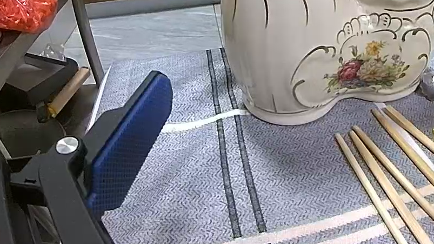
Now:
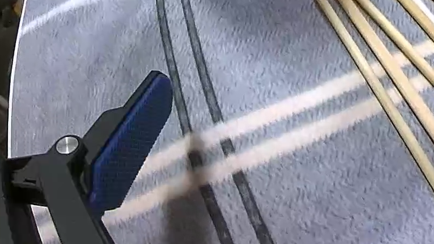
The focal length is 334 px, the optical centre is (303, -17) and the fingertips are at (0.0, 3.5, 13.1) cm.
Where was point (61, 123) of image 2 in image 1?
[129, 213]
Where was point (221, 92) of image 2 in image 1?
[266, 212]
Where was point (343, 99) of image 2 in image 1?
[359, 223]
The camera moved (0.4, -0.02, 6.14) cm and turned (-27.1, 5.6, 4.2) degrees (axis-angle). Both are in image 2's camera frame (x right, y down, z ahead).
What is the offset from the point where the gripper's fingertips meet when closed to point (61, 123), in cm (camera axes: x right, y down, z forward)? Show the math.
Match in image 1: (129, 213)
Lens distortion: too large to triangulate
Estimated depth ≈ 12.0 cm
Right of the camera ≈ -11.8 cm
Down from the camera ≈ 6.9 cm
Offset = (right, down, depth) - fingertips = (-11.8, 6.9, 12.0) - (0.0, 3.5, 13.1) = (-11.8, 3.4, -1.1) cm
Between the fingers? no
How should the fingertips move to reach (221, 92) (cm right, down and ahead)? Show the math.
Match in image 1: (266, 212)
Lens distortion: too large to triangulate
Estimated depth ≈ 13.9 cm
Right of the camera ≈ -3.6 cm
Down from the camera ≈ 4.8 cm
Offset = (right, down, depth) - fingertips = (-3.6, 4.8, 13.9) - (0.0, 3.5, 13.1) = (-3.6, 1.3, 0.8) cm
Between the fingers? maybe
